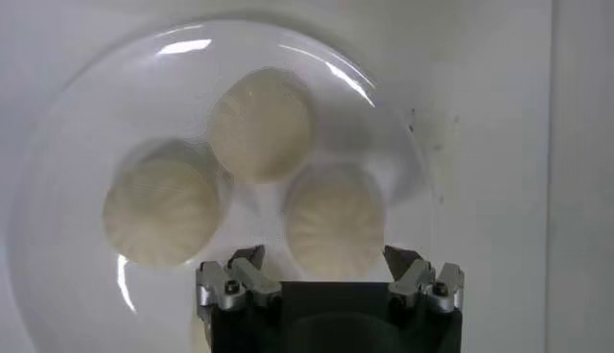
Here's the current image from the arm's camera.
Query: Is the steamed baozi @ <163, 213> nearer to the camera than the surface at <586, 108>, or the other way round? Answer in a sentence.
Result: Measured from the camera, the closer of the surface at <586, 108> and the steamed baozi @ <163, 213> is the steamed baozi @ <163, 213>.
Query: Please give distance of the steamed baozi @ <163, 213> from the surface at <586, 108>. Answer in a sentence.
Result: The real-world distance between the steamed baozi @ <163, 213> and the surface at <586, 108> is approximately 400 mm.
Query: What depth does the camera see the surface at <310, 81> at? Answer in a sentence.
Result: The range from the camera to the surface at <310, 81> is 253 mm.
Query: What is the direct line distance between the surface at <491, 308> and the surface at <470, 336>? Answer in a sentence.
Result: In the real scene, the surface at <491, 308> and the surface at <470, 336> are separated by 33 mm, point to point.
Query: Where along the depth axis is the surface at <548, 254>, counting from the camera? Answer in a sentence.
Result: From where the picture was taken, the surface at <548, 254> is about 307 mm away.
